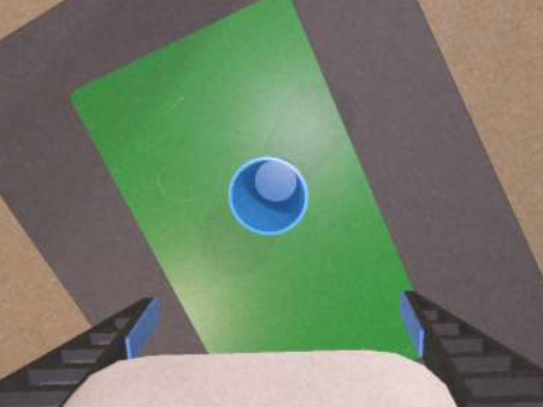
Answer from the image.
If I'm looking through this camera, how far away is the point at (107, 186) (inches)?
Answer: Roughly 19.7 in.
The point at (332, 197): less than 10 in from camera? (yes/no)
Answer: no
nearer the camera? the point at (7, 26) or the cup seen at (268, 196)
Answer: The closer one is the cup seen at (268, 196).
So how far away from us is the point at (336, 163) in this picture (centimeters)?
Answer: The depth is 46.7 cm.
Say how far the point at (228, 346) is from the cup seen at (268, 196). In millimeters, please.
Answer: Approximately 196 mm.
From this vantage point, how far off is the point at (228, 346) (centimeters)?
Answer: Roughly 53.3 cm.
